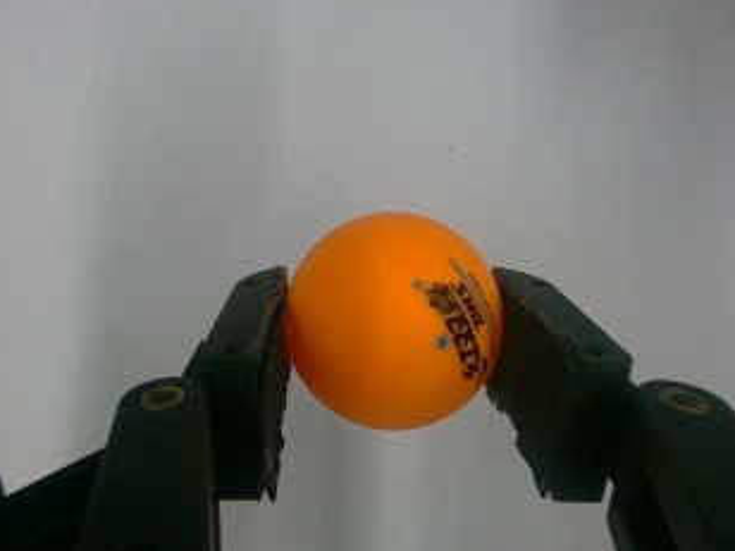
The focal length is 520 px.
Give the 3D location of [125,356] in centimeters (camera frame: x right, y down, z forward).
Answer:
(-8.9, 3.0, 18.5)

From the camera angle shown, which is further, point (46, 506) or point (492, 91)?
point (492, 91)

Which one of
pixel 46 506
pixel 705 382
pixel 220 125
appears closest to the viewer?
pixel 46 506

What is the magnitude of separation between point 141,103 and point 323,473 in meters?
0.155

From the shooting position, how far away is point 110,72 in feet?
0.661

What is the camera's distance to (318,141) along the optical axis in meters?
0.189

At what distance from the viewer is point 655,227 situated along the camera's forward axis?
6.87 inches

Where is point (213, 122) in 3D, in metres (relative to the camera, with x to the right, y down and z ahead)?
(-0.059, -0.058, 0.194)

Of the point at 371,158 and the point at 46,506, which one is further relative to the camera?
the point at 371,158

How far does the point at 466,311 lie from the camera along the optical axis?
7.2 cm

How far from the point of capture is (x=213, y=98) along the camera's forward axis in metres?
0.195

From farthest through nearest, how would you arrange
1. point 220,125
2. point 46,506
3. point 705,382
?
point 220,125 > point 705,382 > point 46,506

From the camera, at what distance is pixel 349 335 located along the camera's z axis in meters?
0.072

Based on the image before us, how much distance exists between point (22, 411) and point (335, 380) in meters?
0.170

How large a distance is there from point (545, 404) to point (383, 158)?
0.423 ft

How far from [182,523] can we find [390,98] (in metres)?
0.168

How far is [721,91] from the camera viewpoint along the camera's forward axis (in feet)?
0.585

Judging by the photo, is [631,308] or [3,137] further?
[3,137]

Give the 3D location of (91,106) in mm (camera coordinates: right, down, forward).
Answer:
(-110, -67, 200)

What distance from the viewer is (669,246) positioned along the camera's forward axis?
17.3 cm

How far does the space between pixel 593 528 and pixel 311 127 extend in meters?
0.164

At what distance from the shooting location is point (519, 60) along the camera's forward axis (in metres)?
0.186

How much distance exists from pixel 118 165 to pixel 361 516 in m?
0.156
